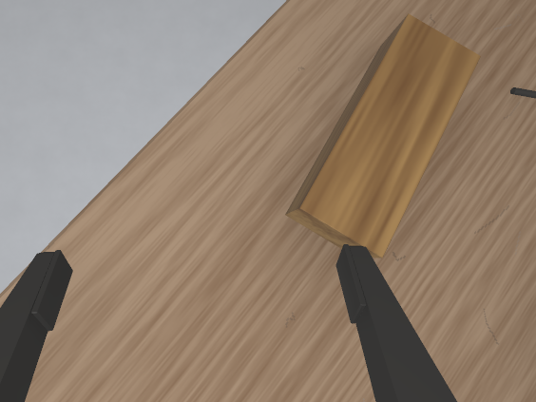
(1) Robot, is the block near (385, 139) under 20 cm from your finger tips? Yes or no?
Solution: yes
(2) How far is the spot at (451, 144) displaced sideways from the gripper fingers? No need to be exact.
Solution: right 12 cm
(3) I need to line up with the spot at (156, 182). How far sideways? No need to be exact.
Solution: left 2 cm
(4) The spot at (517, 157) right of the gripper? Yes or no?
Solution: yes
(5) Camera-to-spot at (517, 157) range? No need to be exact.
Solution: about 18 cm
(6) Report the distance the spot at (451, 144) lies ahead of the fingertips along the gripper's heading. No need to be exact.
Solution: about 6 cm
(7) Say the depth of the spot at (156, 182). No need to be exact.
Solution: about 16 cm
